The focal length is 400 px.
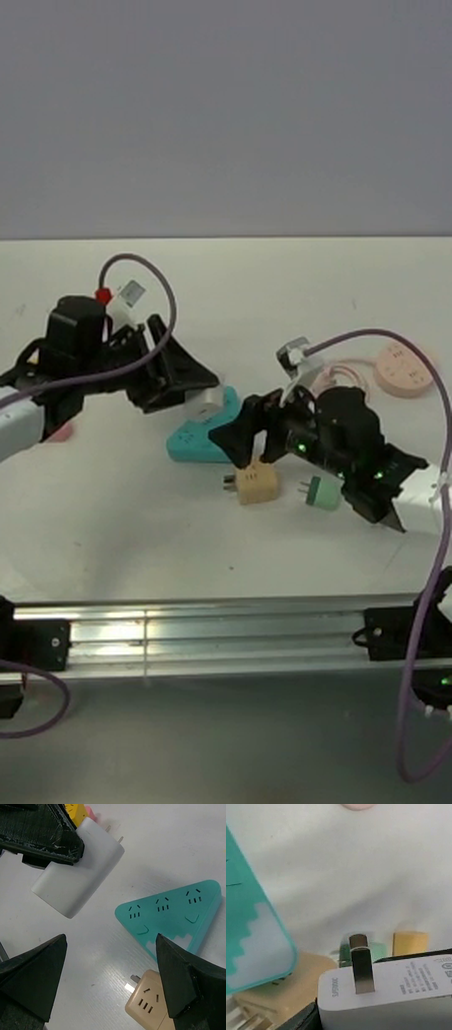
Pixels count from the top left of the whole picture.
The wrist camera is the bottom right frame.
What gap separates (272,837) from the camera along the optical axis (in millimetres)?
322

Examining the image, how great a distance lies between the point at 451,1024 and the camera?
0.123 m

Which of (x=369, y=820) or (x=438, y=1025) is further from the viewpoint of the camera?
(x=369, y=820)

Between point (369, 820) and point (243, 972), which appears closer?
point (243, 972)

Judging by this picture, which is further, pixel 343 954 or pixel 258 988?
pixel 343 954

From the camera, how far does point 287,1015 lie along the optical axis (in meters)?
0.272

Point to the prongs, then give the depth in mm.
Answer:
(362, 968), 129 mm

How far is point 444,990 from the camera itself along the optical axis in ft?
0.402

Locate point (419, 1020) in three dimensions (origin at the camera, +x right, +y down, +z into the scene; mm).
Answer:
(25, 33, 122)

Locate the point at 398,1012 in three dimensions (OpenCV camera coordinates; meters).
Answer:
(0.018, 0.030, 0.121)

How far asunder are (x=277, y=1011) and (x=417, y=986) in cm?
16.4

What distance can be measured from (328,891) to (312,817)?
0.064m

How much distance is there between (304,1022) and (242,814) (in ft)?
0.699

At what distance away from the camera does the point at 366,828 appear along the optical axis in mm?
406

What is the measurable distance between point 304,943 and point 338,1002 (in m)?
0.231

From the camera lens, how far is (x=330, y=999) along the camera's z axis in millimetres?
128

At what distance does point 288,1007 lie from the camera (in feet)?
0.887

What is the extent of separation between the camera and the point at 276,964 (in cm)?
26.9
